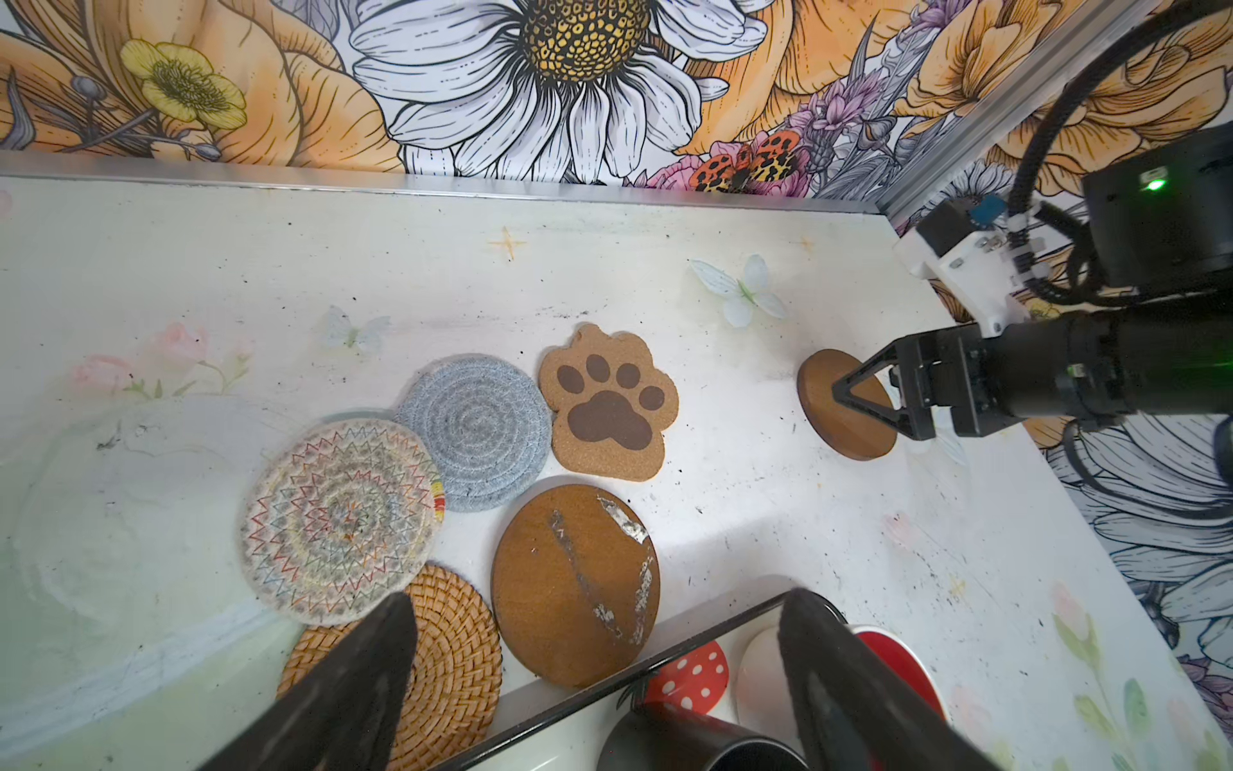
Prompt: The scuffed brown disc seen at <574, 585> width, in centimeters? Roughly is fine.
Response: ~11 cm

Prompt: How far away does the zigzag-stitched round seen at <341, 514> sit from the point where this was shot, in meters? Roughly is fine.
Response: ~0.25 m

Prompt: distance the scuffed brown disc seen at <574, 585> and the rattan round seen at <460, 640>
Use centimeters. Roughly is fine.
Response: ~7 cm

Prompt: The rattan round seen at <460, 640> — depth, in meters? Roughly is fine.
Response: ~0.25 m

